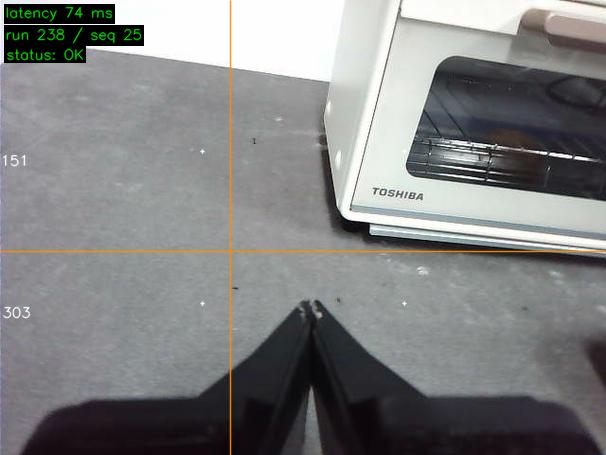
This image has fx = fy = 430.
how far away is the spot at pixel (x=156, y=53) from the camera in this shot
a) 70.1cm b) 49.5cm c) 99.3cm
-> a)
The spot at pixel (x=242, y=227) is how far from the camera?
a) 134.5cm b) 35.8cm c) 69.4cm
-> b)
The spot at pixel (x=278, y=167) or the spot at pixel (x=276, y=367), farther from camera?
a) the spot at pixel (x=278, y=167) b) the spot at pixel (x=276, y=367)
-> a)
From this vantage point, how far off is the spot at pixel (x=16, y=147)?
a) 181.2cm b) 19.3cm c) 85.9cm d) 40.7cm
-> d)
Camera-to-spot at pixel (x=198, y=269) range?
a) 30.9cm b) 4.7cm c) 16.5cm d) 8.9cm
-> a)
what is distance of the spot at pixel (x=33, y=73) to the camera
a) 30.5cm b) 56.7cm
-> b)
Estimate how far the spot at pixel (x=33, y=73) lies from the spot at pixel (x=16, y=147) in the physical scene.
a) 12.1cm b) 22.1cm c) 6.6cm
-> b)
